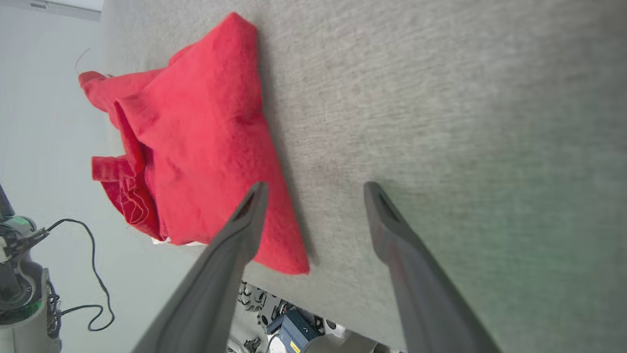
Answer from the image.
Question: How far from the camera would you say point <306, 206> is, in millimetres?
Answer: 139

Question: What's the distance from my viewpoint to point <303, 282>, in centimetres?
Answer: 16.6

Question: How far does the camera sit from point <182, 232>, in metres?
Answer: 0.190

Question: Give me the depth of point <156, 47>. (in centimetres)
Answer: 21.7

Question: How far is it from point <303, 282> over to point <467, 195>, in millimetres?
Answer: 121

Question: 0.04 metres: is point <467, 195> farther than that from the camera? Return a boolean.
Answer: True

